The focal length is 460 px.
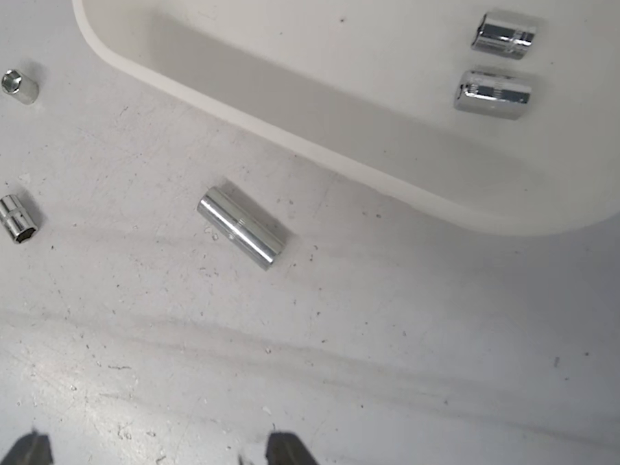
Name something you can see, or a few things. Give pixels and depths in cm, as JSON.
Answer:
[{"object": "marble desktop", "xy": [443, 391], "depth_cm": 24.8}]

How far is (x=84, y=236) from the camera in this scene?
25.2 cm

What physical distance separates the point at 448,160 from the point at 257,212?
9.5 cm

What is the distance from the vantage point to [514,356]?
250 millimetres

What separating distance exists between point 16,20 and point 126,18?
0.09 m

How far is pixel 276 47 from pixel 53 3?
15.4 cm

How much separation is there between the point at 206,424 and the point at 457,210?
0.16 meters

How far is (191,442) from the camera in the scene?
0.24 metres

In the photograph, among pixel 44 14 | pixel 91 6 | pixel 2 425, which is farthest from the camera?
pixel 44 14

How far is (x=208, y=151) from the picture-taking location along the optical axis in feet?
0.84

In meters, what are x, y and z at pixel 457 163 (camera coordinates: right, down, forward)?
(0.066, -0.032, 0.254)

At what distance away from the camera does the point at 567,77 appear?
0.843ft

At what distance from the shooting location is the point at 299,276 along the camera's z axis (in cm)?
25.2

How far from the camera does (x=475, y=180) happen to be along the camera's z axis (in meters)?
0.25

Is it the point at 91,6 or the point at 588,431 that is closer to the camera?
the point at 91,6

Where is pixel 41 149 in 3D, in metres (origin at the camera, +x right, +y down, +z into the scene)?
(-0.167, -0.048, 0.256)

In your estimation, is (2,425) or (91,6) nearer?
(91,6)

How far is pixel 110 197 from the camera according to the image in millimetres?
254
